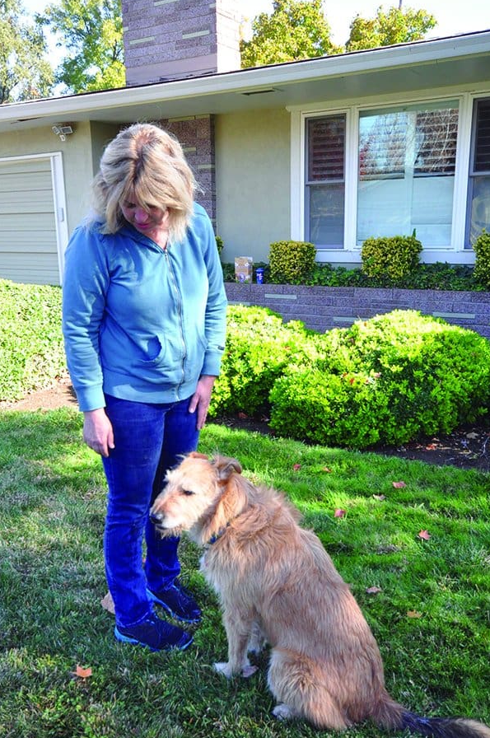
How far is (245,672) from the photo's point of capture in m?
2.72

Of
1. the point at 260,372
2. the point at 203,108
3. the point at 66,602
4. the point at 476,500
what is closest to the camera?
the point at 66,602

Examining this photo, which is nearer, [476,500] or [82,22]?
[476,500]

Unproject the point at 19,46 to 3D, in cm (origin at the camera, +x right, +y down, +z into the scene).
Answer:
(-1518, -2166, 4141)

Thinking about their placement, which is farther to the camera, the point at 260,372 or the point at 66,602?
the point at 260,372

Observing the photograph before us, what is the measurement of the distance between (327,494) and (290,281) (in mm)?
5475

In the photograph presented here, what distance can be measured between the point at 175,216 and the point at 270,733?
212 cm

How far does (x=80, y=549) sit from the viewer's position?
12.5 ft

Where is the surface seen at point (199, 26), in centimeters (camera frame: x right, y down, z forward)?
(-93, -697, 1262)

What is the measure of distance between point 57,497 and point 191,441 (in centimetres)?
201

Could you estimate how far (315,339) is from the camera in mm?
6563

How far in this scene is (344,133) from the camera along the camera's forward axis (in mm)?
9495

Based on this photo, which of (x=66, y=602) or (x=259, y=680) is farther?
(x=66, y=602)

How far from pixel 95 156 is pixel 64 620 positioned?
31.5ft

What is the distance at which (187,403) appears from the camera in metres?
2.91

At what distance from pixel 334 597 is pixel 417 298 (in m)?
6.27

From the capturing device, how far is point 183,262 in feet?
8.89

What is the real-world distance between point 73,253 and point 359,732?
2.18m

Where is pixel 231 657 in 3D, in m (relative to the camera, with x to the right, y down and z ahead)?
(-0.06, 1.28, 2.69)

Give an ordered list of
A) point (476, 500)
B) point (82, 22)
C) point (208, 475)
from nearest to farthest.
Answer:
point (208, 475) → point (476, 500) → point (82, 22)

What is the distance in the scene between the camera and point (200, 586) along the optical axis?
3.49 m

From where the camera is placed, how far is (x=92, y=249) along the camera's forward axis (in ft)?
8.04

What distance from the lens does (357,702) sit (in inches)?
90.0
